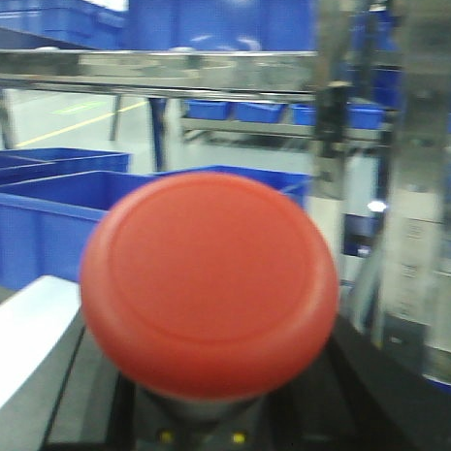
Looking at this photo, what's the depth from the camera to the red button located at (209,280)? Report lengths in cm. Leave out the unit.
7.5

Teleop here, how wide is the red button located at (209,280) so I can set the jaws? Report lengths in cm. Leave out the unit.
4.0

